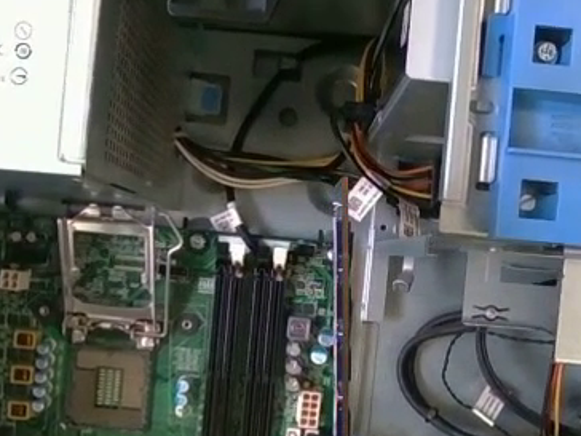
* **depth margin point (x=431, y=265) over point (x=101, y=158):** 132 mm
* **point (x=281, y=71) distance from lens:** 341 mm
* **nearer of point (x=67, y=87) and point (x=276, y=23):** point (x=67, y=87)
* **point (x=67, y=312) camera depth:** 319 mm
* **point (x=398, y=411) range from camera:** 336 mm
